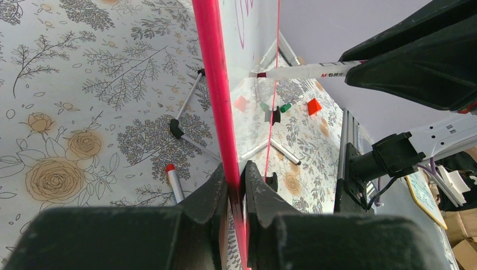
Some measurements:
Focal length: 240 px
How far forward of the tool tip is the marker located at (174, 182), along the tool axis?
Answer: 48 millimetres.
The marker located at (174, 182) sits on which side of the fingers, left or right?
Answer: Left!
